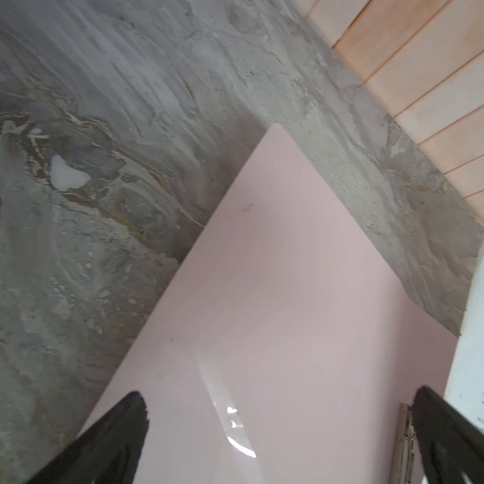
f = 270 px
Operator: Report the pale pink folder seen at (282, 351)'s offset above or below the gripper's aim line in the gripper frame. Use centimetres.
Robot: 8.0cm down
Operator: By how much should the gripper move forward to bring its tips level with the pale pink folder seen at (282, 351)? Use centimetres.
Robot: 10.0cm
